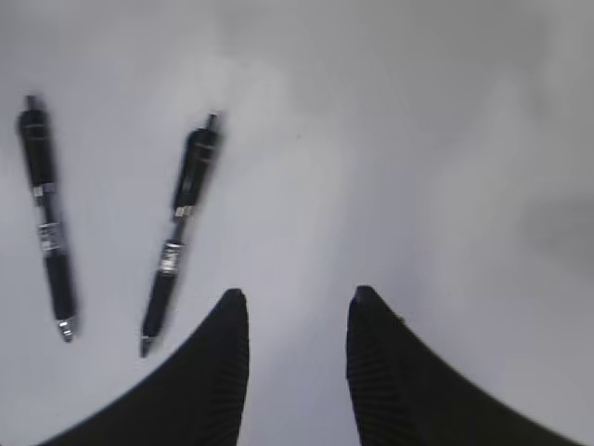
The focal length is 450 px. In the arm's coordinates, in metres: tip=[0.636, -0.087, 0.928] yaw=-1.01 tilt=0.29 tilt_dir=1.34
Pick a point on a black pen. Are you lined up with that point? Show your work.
Black pen: at (33, 123)
Where the gripper would land: (339, 199)
Gap right in the picture ~ -0.178 m
Gap up in the picture ~ 0.038 m
Picture right, in the arm's axes = (cos(yaw), sin(yaw)) = (cos(-1.01), sin(-1.01)) = (0.532, -0.847)
Picture up, in the arm's axes = (-sin(yaw), cos(yaw)) = (0.847, 0.532)
Move = gap right * picture right + gap up * picture up = -0.178 * (0.532, -0.847) + 0.038 * (0.847, 0.532) = (-0.063, 0.171) m
Goal = tip + move = (0.636, -0.087) + (-0.063, 0.171) = (0.573, 0.084) m
Length of the move = sqrt((-0.063)**2 + 0.171**2) = 0.182 m
Lined up (within 0.02 m)? 0.182 >= 0.02, so no
